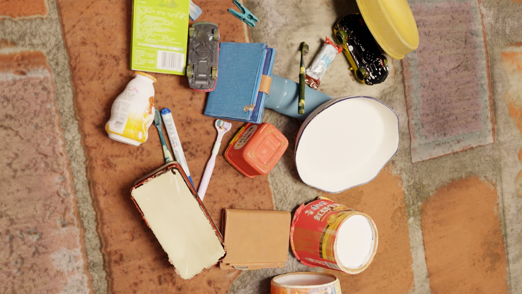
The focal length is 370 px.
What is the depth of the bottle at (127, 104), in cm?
56.8
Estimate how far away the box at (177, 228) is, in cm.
58.0
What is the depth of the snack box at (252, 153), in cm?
64.8
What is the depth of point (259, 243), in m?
0.658
